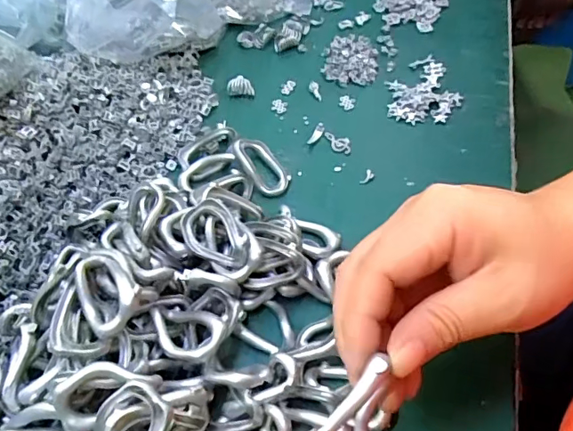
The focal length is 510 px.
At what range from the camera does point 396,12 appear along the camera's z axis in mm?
426

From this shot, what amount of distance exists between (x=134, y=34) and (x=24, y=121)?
0.359 ft

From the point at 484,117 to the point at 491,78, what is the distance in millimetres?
38

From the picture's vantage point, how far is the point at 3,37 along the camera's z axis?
14.07 inches

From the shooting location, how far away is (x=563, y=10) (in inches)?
42.50

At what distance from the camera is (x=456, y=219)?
0.643ft

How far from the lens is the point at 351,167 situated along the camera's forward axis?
0.349 m

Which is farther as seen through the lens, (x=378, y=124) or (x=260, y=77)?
(x=260, y=77)

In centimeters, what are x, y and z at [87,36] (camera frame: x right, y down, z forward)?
(-15.2, -13.7, 38.7)

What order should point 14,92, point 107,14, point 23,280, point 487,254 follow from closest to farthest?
point 487,254 < point 23,280 < point 14,92 < point 107,14

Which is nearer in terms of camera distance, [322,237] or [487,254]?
[487,254]

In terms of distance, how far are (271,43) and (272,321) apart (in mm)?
248

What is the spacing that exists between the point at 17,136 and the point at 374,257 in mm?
271

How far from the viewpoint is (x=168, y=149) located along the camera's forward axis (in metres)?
0.374

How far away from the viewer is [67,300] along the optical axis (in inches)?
10.01

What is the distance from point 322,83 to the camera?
1.299 feet

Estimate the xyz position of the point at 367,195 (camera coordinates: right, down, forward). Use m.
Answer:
(0.054, -0.013, 0.339)

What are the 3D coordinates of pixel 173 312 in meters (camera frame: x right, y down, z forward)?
(-0.063, 0.054, 0.285)

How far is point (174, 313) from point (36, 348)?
0.071 meters

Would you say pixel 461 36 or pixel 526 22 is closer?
pixel 461 36

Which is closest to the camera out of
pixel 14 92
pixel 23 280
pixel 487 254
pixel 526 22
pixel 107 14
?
pixel 487 254

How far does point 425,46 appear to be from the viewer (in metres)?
0.402

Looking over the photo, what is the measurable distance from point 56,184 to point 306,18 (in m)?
0.247
